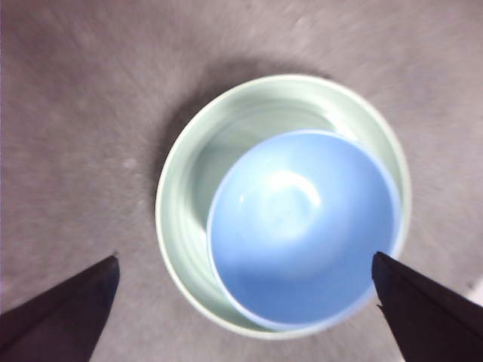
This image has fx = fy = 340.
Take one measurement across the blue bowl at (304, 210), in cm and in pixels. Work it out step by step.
Actual size ≈ 13.6 cm
Edge pixels: (255, 321), (346, 139)
Apparent size = √((346 - 255)² + (321 - 139)²) = 203 px
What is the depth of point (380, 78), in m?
0.291
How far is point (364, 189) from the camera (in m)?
0.251
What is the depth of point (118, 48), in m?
0.247
